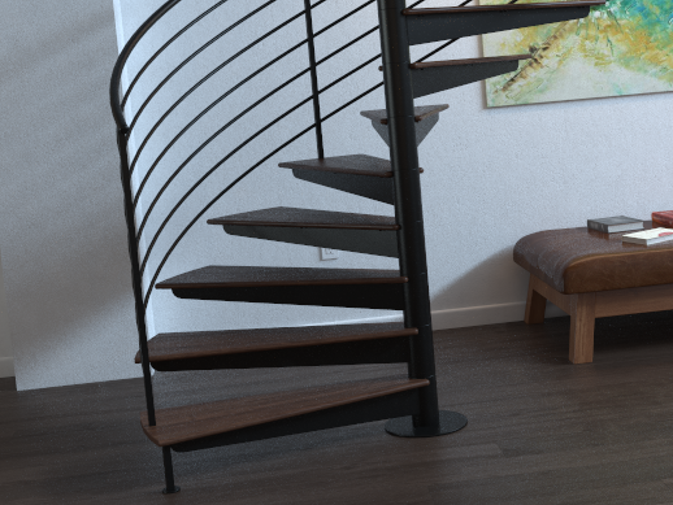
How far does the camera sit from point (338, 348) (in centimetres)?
410

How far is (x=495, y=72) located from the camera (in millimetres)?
4575

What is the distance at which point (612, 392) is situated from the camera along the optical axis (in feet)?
14.3

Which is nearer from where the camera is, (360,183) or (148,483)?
(148,483)

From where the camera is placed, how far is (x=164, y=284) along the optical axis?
4373 mm

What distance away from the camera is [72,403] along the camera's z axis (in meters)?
4.95

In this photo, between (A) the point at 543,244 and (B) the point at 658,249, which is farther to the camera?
(A) the point at 543,244

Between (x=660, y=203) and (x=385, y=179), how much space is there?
6.88 feet

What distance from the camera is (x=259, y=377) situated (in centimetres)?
508

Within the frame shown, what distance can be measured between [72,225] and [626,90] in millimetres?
2704

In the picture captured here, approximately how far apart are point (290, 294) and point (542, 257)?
1.37 meters

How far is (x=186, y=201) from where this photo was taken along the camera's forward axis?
5476mm

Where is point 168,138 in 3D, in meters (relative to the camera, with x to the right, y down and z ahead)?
(-0.79, -0.54, 5.42)

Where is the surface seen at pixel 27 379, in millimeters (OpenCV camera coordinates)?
(-1374, 565, 5238)

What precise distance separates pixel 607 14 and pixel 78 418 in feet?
10.1

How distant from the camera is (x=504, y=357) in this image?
197 inches

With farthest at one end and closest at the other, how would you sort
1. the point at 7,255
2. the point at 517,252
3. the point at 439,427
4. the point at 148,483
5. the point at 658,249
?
the point at 517,252 > the point at 7,255 > the point at 658,249 > the point at 439,427 > the point at 148,483

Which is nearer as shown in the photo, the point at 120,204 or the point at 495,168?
the point at 120,204

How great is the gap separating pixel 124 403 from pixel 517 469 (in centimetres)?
189

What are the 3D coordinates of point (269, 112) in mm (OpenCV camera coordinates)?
(-316, -665, 5442)

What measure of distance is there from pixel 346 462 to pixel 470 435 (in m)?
0.46

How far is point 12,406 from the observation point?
196 inches

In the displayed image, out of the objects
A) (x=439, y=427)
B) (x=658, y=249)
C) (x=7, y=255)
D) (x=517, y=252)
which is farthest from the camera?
(x=517, y=252)
